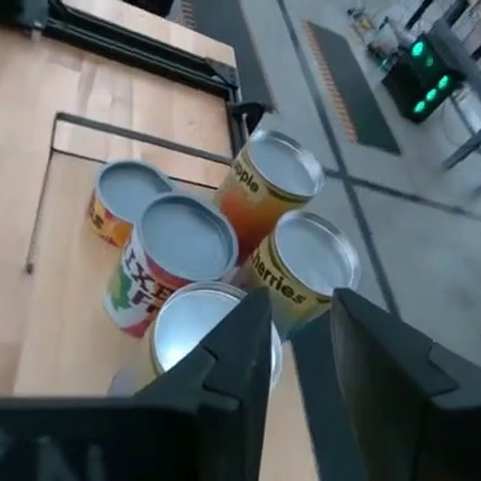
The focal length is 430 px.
Is it a move to the right to line the TCP up with the tin at (x=132, y=182)?
(A) No
(B) Yes
=> A
Euclidean distance, fingertips → the silver-topped can at (x=302, y=262)?
(A) 8.6cm
(B) 16.9cm
=> B
Going 20cm along the direction the fingers point: short of the tin at (x=132, y=182) still?
(A) No
(B) Yes
=> B
